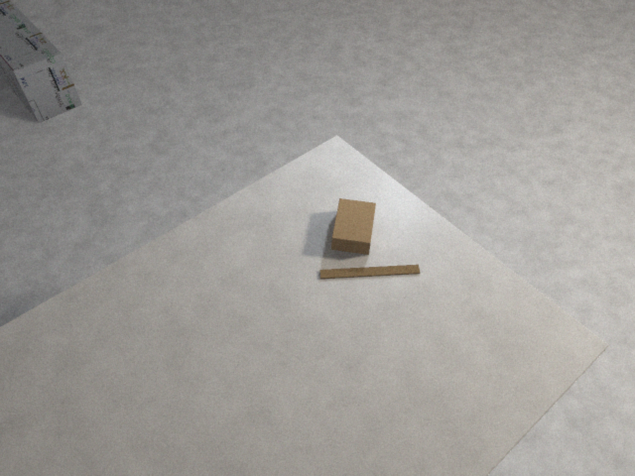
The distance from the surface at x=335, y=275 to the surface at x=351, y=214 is 0.131 metres.
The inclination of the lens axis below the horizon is 52 degrees.
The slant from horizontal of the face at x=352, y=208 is 0 degrees.
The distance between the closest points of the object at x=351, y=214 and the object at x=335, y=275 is 0.031 metres.
